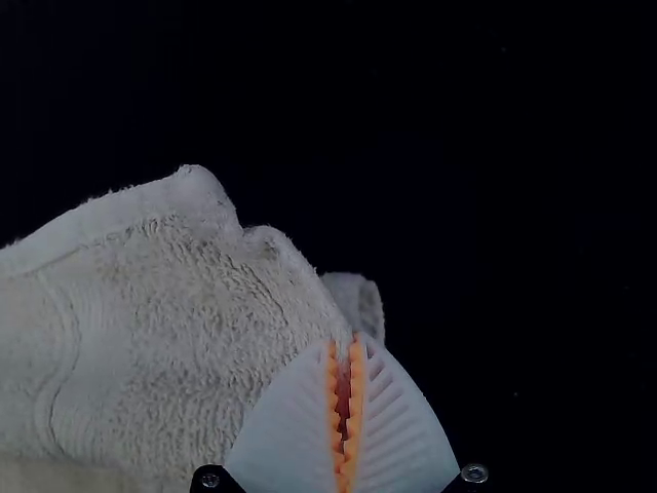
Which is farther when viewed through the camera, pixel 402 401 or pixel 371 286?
pixel 371 286

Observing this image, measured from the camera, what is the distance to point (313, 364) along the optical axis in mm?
116

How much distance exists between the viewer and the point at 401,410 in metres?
0.10

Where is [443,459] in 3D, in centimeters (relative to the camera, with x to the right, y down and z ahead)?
(1.9, 3.5, 9.2)

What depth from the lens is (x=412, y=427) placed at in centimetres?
9.9

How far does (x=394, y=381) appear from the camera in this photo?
4.29 inches

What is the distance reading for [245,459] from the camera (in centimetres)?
9.3

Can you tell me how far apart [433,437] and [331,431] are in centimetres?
1.9

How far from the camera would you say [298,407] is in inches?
4.14

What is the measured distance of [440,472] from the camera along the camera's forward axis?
3.53 inches

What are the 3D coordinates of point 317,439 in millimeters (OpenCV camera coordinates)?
(-3, 33, 98)

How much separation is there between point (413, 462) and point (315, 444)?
18 mm

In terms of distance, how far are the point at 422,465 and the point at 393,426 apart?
11 millimetres

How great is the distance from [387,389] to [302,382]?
1.7cm

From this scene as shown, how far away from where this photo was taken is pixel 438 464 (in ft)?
0.30

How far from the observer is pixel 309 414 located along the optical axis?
10.4cm

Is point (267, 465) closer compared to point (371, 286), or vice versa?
point (267, 465)

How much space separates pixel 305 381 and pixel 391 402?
0.060 ft

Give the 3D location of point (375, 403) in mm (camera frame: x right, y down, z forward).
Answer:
(7, 28, 105)
